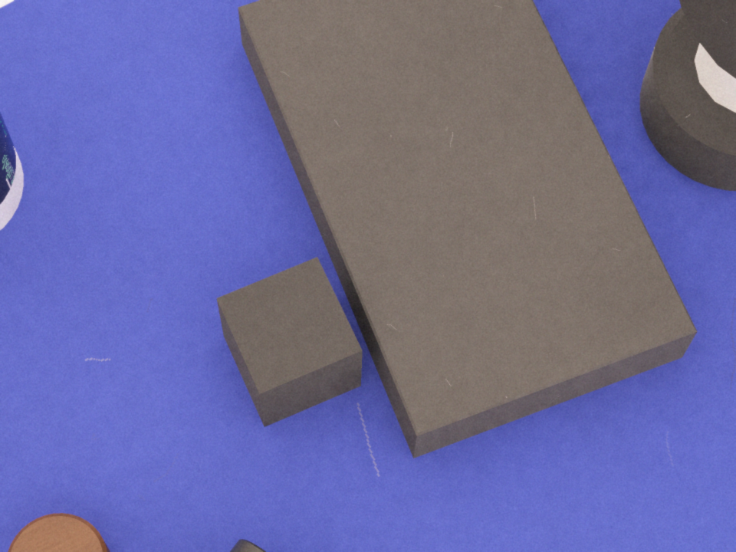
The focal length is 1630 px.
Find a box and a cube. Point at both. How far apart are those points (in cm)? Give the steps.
Box: at (464, 206), depth ≈ 56.2 cm
Cube: at (290, 341), depth ≈ 53.3 cm
Gap in the image plane ≈ 7.4 cm
Depth gap = 56.2 - 53.3 = 2.9 cm
Straight-line distance = sqrt(gap in the image plane^2 + depth gap^2) = sqrt(7.4^2 + 2.9^2) = 7.9 cm
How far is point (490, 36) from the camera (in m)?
0.588
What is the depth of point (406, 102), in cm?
57.7
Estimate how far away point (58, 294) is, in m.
0.577
